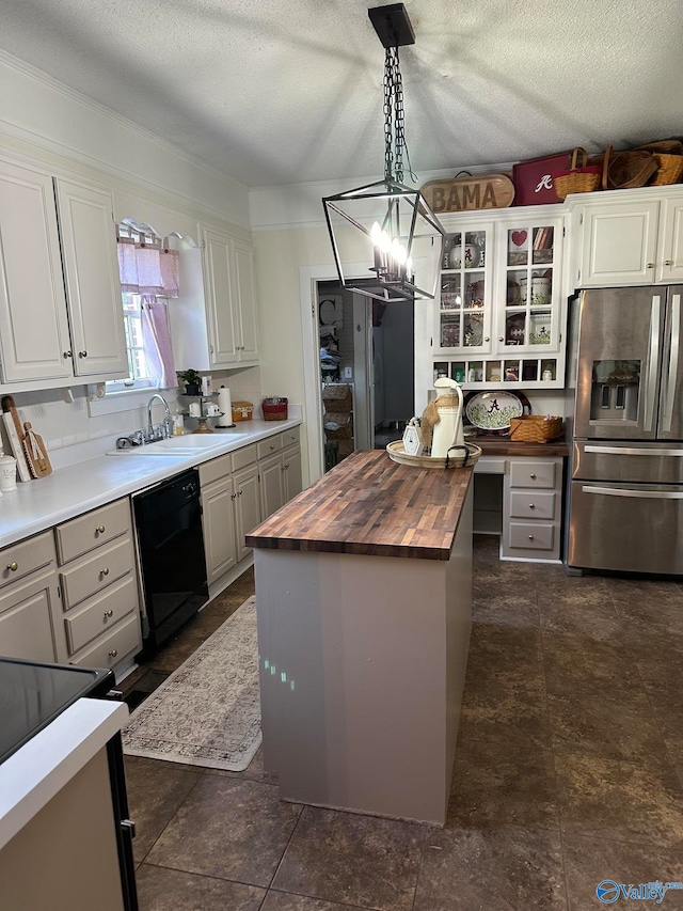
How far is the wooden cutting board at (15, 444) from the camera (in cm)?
273.0
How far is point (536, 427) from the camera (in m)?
4.160
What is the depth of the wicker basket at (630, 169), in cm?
367.8
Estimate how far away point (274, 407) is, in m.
4.848
